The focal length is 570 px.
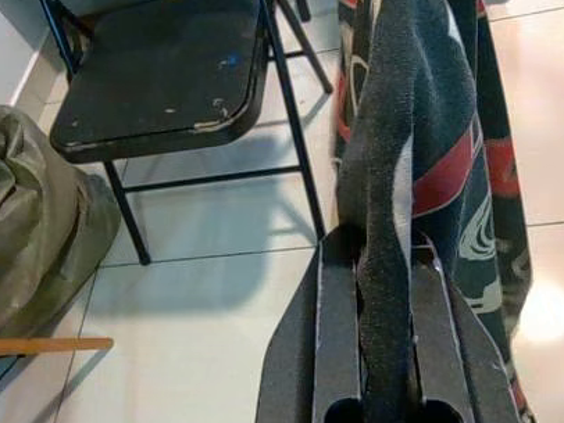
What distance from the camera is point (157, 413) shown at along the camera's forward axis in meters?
0.984

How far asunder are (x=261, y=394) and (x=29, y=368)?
1.164 metres

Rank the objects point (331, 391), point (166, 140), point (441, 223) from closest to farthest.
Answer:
point (331, 391) < point (441, 223) < point (166, 140)

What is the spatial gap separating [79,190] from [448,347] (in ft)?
3.662

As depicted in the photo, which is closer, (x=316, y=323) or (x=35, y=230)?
(x=316, y=323)

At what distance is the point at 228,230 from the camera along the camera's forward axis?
113.2 cm

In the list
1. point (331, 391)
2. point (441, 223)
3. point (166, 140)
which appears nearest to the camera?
point (331, 391)

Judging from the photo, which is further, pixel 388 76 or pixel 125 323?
pixel 125 323

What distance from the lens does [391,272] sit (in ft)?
0.250

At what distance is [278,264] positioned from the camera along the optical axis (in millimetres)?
1061

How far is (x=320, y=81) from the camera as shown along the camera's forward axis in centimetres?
122.3

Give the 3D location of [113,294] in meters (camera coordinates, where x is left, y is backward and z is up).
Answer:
(0.329, -1.135, -0.161)

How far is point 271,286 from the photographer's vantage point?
1.041m

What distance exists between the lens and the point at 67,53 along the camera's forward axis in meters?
0.961

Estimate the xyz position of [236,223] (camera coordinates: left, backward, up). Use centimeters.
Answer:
(8.9, -113.6, -2.4)

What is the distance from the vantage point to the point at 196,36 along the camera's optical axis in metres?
0.935

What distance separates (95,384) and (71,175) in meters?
0.384

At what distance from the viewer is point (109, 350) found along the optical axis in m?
1.071

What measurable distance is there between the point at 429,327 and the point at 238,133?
0.769m

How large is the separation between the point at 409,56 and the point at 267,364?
51 mm

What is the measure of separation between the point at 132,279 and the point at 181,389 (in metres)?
0.256

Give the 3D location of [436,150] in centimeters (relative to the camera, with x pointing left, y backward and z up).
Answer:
(-2.9, -10.2, 1.1)

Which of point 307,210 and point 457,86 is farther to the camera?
point 307,210
